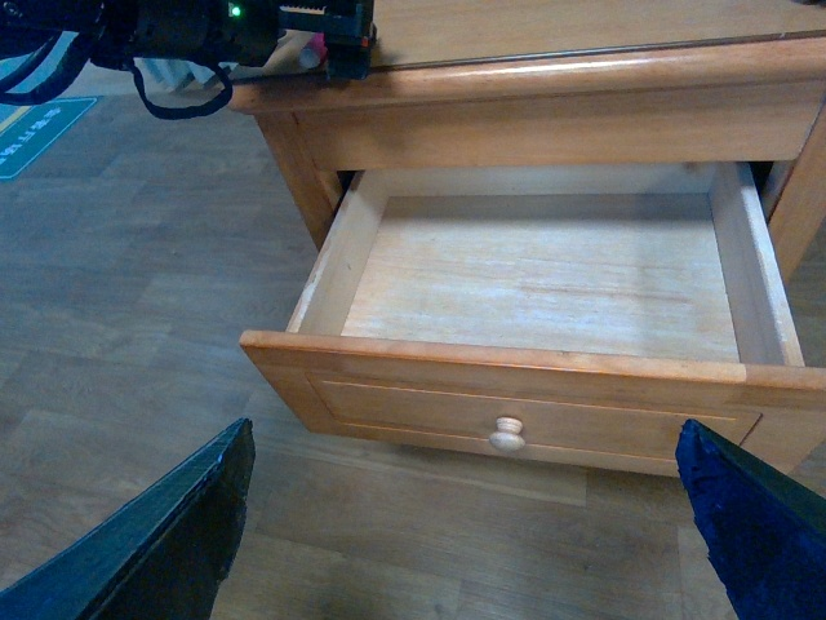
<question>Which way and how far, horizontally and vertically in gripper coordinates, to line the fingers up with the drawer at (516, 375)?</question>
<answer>5 centimetres to the right / 12 centimetres down</answer>
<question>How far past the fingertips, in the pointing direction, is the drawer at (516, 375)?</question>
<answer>~18 centimetres</answer>
